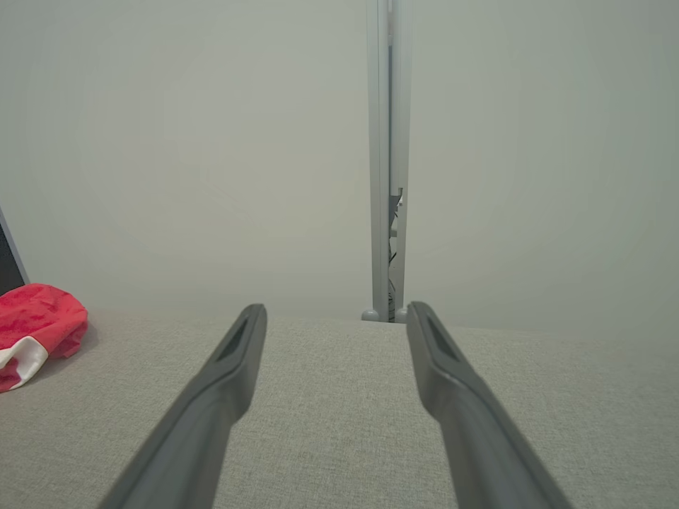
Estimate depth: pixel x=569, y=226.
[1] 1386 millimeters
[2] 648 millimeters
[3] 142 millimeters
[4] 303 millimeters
2
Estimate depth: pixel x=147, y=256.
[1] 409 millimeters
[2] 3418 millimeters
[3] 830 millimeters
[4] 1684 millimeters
3
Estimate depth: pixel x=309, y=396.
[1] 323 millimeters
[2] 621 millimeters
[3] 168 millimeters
1
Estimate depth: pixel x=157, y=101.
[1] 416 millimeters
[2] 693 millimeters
2
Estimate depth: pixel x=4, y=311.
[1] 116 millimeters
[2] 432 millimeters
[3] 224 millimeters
2
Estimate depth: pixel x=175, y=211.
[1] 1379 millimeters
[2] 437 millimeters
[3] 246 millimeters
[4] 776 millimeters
4
